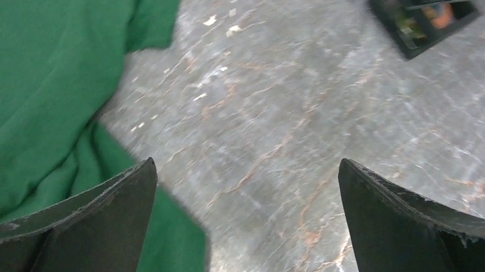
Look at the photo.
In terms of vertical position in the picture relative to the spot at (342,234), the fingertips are further up.
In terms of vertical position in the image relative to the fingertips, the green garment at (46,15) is further up.
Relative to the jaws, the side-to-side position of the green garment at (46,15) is 18.1 centimetres to the left.
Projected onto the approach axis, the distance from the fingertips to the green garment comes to 17.7 centimetres.
